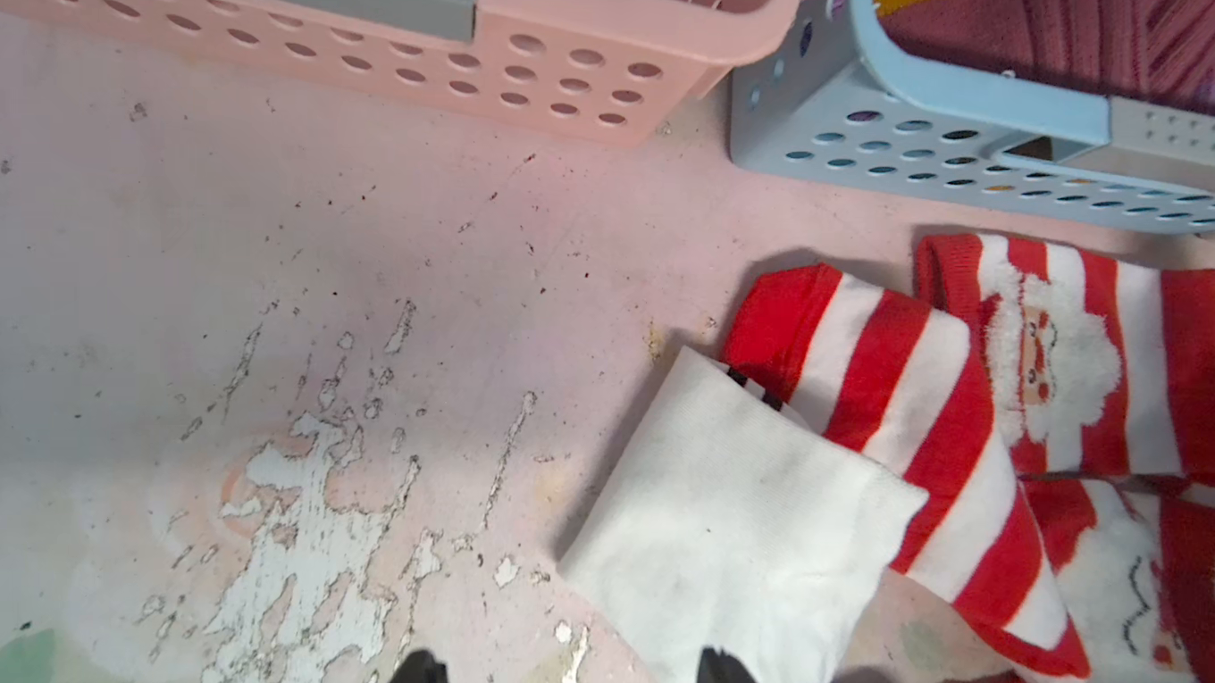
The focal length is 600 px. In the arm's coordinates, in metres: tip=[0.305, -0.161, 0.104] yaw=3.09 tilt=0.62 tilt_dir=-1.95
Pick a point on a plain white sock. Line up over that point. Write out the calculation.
Plain white sock: at (738, 531)
Where the gripper would land: (508, 526)
Gap right in the picture ~ 0.063 m
Gap up in the picture ~ -0.001 m
Picture right, in the arm's axes = (cos(yaw), sin(yaw)) = (cos(3.09), sin(3.09)) = (-0.999, 0.052)
Picture up, in the arm's axes = (-sin(yaw), cos(yaw)) = (-0.052, -0.999)
Move = gap right * picture right + gap up * picture up = 0.063 * (-0.999, 0.052) + (-0.001) * (-0.052, -0.999) = (-0.063, 0.004) m
New position = tip + move = (0.305, -0.161) + (-0.063, 0.004) = (0.242, -0.157) m
Length of the move = sqrt((-0.063)**2 + 0.004**2) = 0.063 m
Lined up before the move (within 0.02 m)? 0.063 >= 0.02, so no
